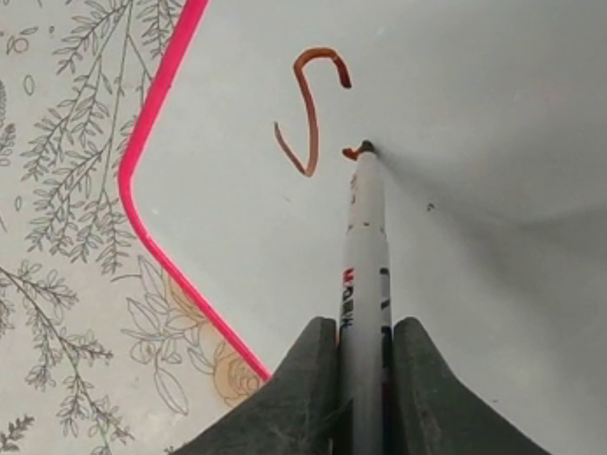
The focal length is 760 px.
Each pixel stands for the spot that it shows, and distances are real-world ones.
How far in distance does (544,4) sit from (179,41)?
0.353 feet

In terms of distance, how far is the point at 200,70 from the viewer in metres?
0.213

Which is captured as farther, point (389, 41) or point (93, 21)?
point (93, 21)

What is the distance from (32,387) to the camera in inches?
11.97

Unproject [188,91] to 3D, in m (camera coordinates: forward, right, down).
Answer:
(0.221, -0.032, -0.039)

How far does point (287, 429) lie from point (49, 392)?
23.7cm

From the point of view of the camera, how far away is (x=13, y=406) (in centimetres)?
30.4

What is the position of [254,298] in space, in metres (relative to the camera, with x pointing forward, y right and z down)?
(0.251, -0.015, 0.023)

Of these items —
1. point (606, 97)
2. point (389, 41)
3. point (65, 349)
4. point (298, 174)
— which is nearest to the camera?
point (606, 97)

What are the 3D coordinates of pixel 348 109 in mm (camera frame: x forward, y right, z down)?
(185, 11, -29)

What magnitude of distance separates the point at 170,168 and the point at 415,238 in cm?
9.1

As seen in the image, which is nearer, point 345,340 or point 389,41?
point 345,340

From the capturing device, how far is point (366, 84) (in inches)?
7.01

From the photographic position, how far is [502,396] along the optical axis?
19.9cm

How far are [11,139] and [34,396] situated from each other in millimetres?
102

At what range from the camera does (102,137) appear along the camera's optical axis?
30.7 centimetres

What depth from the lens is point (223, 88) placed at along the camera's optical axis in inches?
8.30

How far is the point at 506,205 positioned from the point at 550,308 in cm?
2.8

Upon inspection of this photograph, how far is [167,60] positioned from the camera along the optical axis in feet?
0.723

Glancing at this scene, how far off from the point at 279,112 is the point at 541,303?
0.083m

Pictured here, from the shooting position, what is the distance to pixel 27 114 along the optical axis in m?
0.311

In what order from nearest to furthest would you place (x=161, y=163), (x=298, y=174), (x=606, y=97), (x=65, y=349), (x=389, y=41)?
(x=606, y=97)
(x=389, y=41)
(x=298, y=174)
(x=161, y=163)
(x=65, y=349)
